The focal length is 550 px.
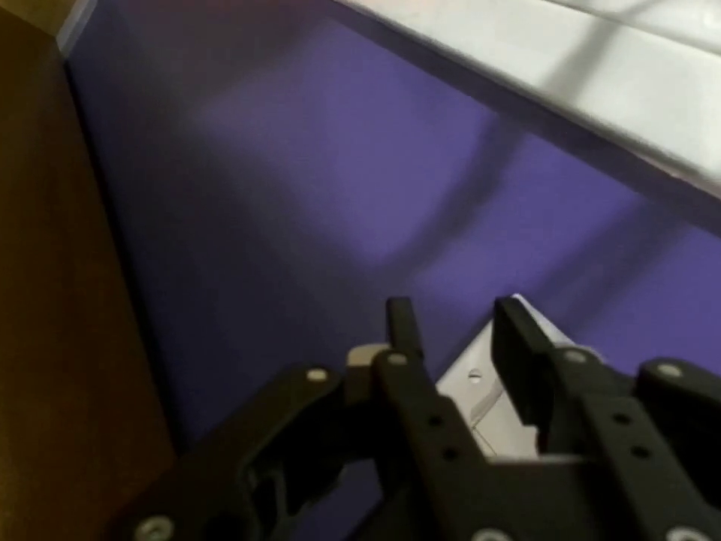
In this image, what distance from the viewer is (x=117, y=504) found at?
30.4 centimetres

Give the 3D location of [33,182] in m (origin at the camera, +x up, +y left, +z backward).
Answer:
(0.084, 0.313, -0.525)

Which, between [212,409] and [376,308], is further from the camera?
[212,409]

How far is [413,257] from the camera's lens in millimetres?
289

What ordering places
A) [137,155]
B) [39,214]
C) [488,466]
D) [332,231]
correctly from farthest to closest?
1. [137,155]
2. [39,214]
3. [332,231]
4. [488,466]

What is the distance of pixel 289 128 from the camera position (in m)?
0.407

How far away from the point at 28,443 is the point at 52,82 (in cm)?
68.7

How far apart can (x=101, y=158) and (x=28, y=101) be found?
114 millimetres

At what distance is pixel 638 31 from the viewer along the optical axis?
23.7 centimetres

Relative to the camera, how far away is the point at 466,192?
0.278m

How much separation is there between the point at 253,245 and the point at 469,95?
18.3 cm

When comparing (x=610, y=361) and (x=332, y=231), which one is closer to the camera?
(x=610, y=361)

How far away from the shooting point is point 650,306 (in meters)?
0.206

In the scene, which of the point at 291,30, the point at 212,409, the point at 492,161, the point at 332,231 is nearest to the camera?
the point at 492,161

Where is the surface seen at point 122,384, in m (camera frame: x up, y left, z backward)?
(-0.079, 0.166, -0.381)

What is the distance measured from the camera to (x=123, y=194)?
59.2cm

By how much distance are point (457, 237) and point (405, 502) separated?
0.651 feet

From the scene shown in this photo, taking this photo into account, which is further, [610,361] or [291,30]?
[291,30]

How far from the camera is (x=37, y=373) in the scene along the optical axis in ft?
1.113

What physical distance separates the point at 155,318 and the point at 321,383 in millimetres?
384

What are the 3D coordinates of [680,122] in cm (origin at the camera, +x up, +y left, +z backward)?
(5.6, -12.1, -21.1)

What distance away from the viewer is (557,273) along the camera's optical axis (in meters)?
0.233

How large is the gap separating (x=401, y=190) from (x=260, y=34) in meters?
0.263
